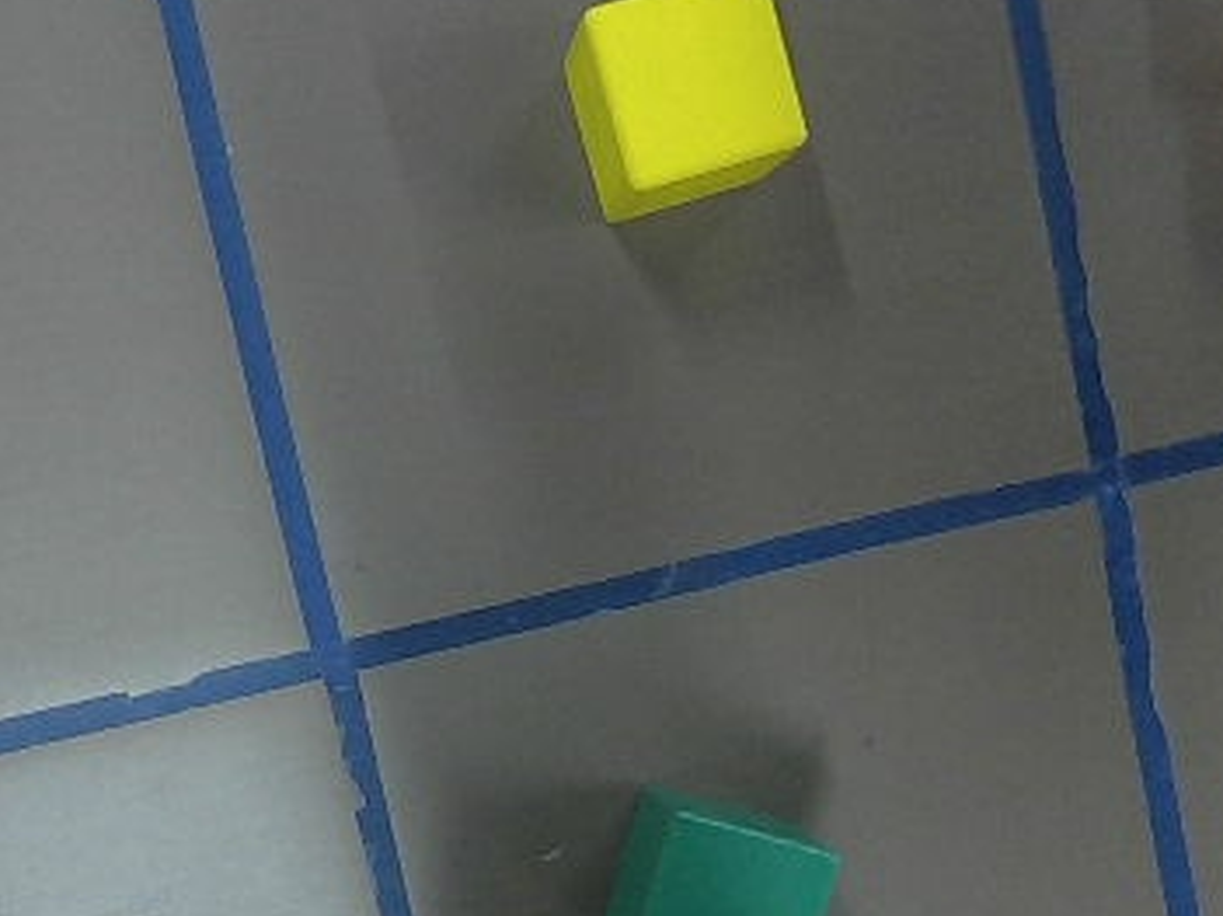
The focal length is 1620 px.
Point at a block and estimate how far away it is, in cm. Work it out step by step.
Position in the image: (681, 78)
Edge pixels: (580, 121), (788, 62)
Size in the image = √((788 − 580)² + (121 − 62)²) = 216 px
Physical size ≈ 5.7 cm
Depth = focal length × physical size ÷ size in the image = 1620 × 5.7 ÷ 216 = 42.8 cm
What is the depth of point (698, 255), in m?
0.48
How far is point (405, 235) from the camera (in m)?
0.48
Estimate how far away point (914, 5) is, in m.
0.48
